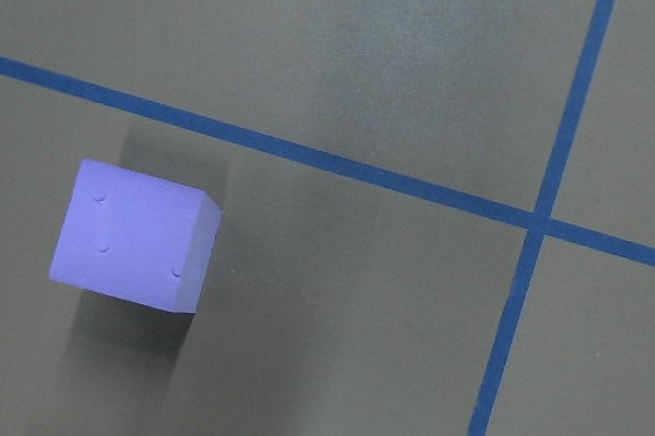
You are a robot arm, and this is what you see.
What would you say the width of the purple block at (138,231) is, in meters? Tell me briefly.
The purple block at (138,231) is approximately 0.08 meters in width.

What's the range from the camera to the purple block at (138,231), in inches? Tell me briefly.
Measured from the camera, the purple block at (138,231) is 11 inches away.

